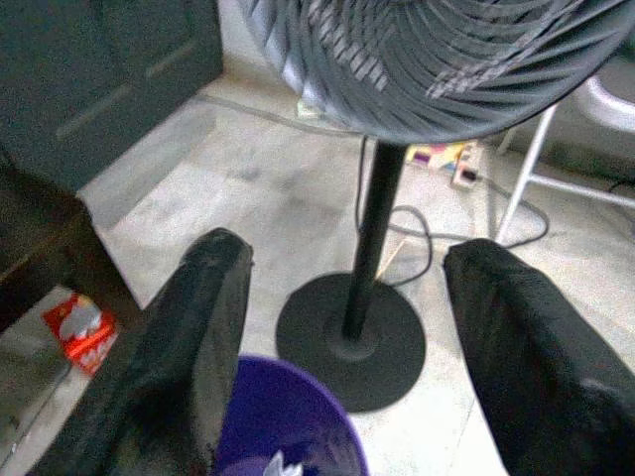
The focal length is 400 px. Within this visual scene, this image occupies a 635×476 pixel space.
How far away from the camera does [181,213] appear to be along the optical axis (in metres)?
0.96

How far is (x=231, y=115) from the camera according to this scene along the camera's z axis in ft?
3.95

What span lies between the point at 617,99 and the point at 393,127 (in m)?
0.60

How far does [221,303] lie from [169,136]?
46.05 inches

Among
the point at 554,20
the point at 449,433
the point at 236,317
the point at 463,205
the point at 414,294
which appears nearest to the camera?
the point at 236,317

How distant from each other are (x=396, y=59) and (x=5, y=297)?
0.41m

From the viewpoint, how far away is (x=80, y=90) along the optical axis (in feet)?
2.97

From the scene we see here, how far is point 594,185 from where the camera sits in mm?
1075

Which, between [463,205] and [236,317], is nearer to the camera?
[236,317]

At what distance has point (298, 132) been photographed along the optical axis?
3.847 feet

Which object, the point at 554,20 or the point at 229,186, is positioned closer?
the point at 554,20

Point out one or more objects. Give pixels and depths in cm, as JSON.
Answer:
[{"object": "small red packet", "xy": [81, 327], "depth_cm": 66.8}]

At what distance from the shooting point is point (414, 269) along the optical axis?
885 millimetres

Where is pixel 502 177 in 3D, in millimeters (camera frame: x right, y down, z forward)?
(499, -152, 1082)

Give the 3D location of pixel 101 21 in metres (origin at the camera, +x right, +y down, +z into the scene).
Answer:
(-0.489, -0.477, 0.897)

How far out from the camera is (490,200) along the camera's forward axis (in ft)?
3.38

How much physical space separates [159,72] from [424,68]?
3.324 ft

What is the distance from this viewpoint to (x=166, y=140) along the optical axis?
111.9 centimetres
